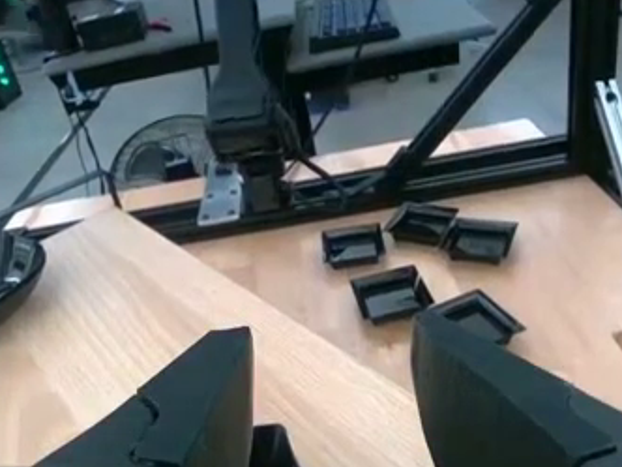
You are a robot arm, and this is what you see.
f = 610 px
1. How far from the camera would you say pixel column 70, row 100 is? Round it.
It's 113 cm away.
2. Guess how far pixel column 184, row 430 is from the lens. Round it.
Roughly 7 cm from the viewpoint.
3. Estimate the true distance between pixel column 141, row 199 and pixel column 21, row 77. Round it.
About 454 cm.
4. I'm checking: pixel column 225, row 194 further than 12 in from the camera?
Yes
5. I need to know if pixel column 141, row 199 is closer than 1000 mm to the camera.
Yes
